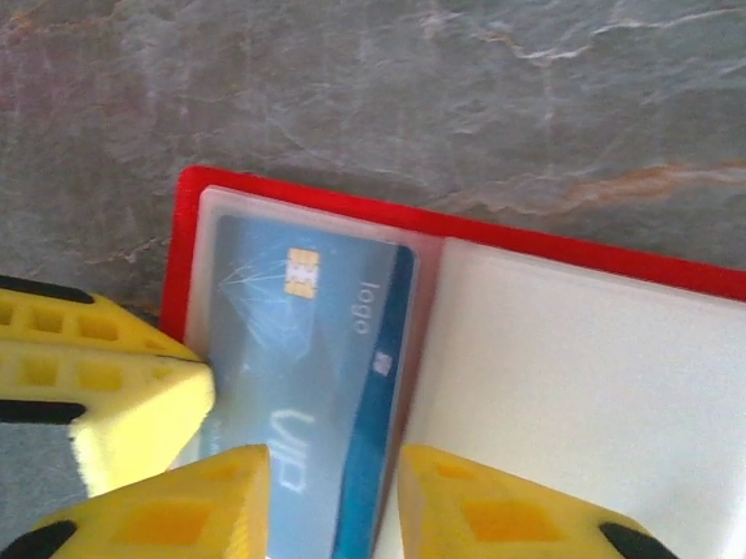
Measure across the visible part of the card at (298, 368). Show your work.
Physical span ≈ 8.4 cm
Endpoints: (271, 557), (318, 230)
Span in pixels = sqrt((318 - 271)^2 + (557 - 230)^2) = 330 px
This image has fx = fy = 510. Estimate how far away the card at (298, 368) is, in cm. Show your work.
Distance = focal length * physical span / span in pixels = 510 * 8.4 / 330 = 13.0 cm
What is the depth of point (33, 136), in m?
0.177
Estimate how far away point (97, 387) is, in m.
0.115
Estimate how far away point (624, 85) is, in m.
0.098
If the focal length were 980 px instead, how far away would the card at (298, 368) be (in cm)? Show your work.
Distance = focal length * physical span / span in pixels = 980 * 8.4 / 330 = 24.9 cm
